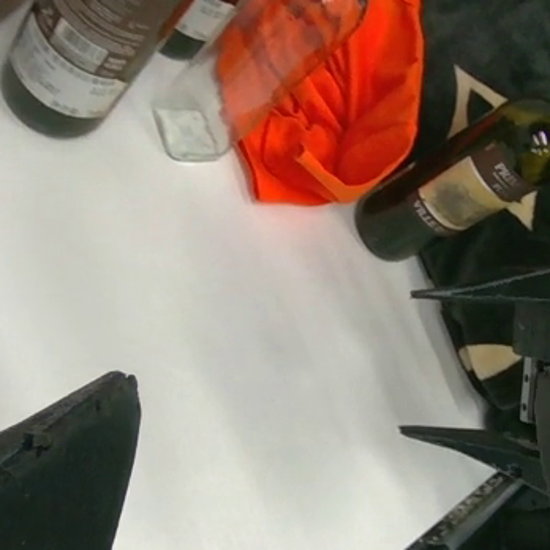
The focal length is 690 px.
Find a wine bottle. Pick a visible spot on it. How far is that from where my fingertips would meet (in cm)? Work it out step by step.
Where the fingertips would meet: pixel (333, 381), depth ≈ 14.9 cm
Wine bottle: pixel (501, 158), depth ≈ 53.4 cm
Ahead = object depth - fingertip depth = 53.4 - 14.9 = 38.5 cm
Right of the fingertips ≈ 12.6 cm
Down from the fingertips ≈ -12.6 cm
Straight-line distance = √(ahead² + right² + down²) = √(38.5² + 12.6² + (-12.6)²) = 42.4 cm
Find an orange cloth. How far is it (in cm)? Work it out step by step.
Position in the image: (334, 136)
Opposite edges: (279, 203), (421, 27)
Size in pixels = √((421 - 279)² + (203 - 27)²) = 226 px
Real size ≈ 20.5 cm
Distance = focal length · real size / size in pixels = 690 · 20.5 / 226 = 62.6 cm
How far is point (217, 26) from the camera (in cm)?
49.1
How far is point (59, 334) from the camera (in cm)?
43.2
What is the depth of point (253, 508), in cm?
47.9
